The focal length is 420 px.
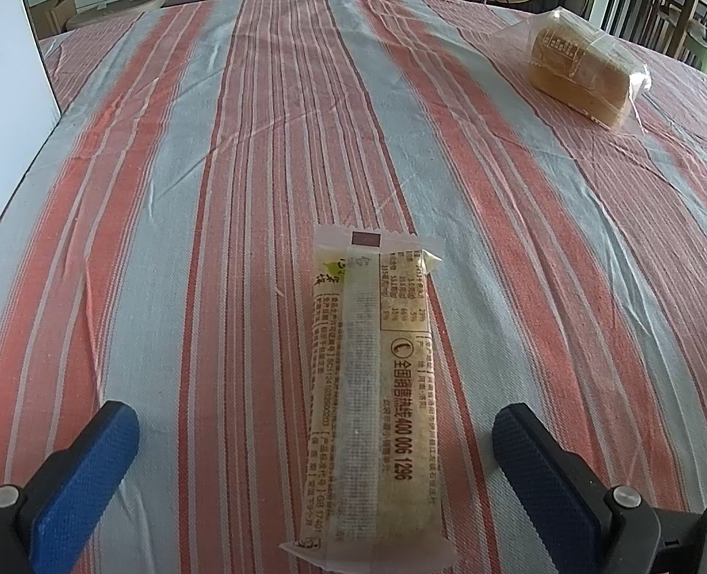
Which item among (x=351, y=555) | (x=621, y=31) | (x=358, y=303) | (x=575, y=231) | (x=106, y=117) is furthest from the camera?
(x=621, y=31)

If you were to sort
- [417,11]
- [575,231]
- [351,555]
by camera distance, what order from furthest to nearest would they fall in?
1. [417,11]
2. [575,231]
3. [351,555]

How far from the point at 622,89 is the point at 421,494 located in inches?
10.14

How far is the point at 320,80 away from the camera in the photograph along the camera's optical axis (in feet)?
0.753

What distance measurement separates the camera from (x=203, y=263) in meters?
0.143

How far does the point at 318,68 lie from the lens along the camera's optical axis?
0.787 feet

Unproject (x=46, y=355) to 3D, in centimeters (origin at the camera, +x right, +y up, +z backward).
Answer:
(-10.6, -2.4, -11.5)

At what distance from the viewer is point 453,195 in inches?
6.85

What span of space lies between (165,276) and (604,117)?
0.895 ft

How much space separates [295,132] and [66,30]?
266.1 centimetres

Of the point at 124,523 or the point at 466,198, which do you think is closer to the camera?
the point at 124,523

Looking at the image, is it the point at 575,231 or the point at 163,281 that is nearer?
the point at 163,281

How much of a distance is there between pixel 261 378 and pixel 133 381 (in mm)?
41

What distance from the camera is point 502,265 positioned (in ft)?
0.503

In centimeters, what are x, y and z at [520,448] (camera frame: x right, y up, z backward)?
(4.3, -4.1, -9.5)

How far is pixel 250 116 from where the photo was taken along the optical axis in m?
0.201

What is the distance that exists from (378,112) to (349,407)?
0.164 meters

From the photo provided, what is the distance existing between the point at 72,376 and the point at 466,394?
127mm

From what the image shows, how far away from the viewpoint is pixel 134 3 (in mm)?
1771

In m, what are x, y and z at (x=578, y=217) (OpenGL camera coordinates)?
(0.107, 0.032, -0.175)

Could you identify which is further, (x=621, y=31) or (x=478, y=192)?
(x=621, y=31)

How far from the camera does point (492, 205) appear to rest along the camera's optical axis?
17.3cm

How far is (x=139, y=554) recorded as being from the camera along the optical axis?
85mm
